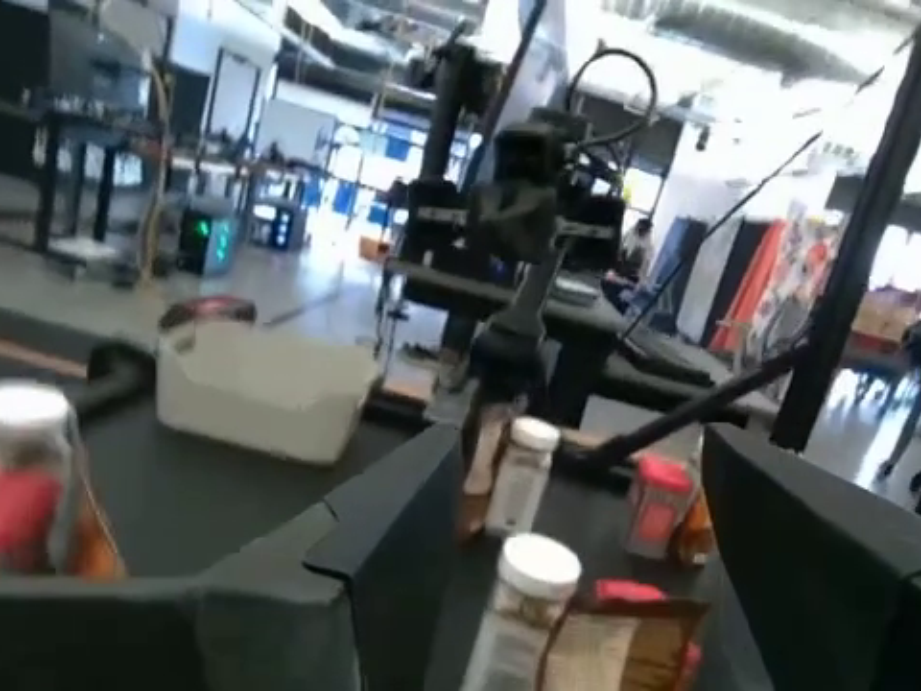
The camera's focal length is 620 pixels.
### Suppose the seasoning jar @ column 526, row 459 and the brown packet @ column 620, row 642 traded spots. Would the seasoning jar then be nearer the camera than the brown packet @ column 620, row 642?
yes

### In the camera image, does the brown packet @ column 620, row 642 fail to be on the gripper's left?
yes

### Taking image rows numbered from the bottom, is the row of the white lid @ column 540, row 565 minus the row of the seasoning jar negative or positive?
negative

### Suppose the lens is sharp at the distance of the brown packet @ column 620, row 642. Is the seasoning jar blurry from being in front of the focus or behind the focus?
behind the focus

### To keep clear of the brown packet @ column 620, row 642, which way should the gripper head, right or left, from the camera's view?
left

